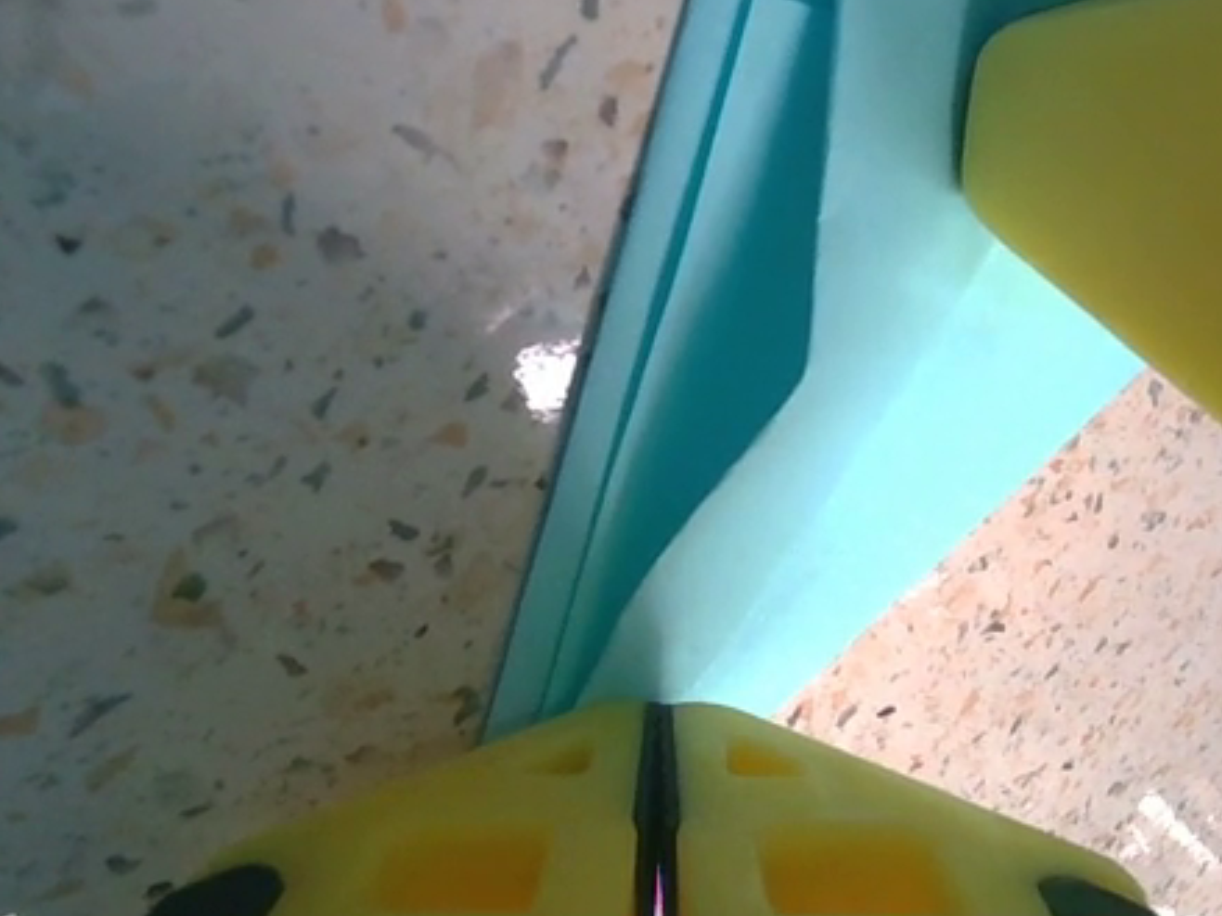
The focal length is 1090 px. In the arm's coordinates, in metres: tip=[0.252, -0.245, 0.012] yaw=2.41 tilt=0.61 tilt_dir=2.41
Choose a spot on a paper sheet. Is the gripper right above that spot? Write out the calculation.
Paper sheet: at (867, 385)
Going straight down, the gripper lands at: (632, 723)
Gap right in the picture: about 0.023 m
Gap up in the picture: about 0.028 m
Picture right, in the arm's axes = (cos(yaw), sin(yaw)) = (cos(2.41), sin(2.41)) = (-0.744, 0.668)
Picture up, in the arm's axes = (-sin(yaw), cos(yaw)) = (-0.668, -0.744)
Move = gap right * picture right + gap up * picture up = 0.023 * (-0.744, 0.668) + 0.028 * (-0.668, -0.744) = (-0.036, -0.005) m
Target = tip + move = (0.252, -0.245) + (-0.036, -0.005) = (0.216, -0.250) m
Length of the move = sqrt((-0.036)^2 + (-0.005)^2) = 0.036 m
Lined up (within 0.02 m)? 0.036 >= 0.02, so no
